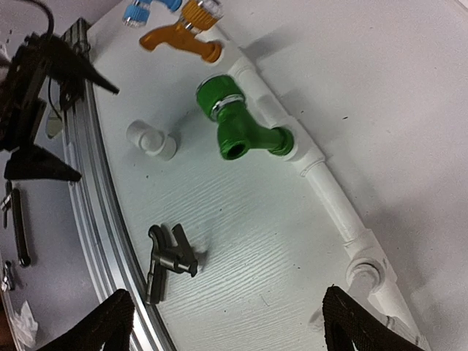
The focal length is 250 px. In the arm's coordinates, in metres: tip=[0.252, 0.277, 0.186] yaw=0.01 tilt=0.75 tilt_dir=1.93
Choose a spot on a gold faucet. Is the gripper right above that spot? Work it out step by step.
Gold faucet: pixel (200, 14)
Going straight down, the gripper lands at: (282, 258)
Gap right in the picture: about -0.045 m
Gap up in the picture: about 0.226 m
Picture right, in the arm's axes = (cos(yaw), sin(yaw)) = (cos(0.01), sin(0.01)) = (1.000, 0.010)
Picture up, in the arm's axes = (-sin(yaw), cos(yaw)) = (-0.010, 1.000)
Move = gap right * picture right + gap up * picture up = -0.045 * (1.000, 0.010) + 0.226 * (-0.010, 1.000) = (-0.047, 0.226) m
Goal = tip + move = (0.252, 0.277) + (-0.047, 0.226) = (0.205, 0.503) m
Distance to move = sqrt((-0.047)^2 + 0.226^2) = 0.231 m
Lined up (within 0.02 m)? 0.231 >= 0.02, so no
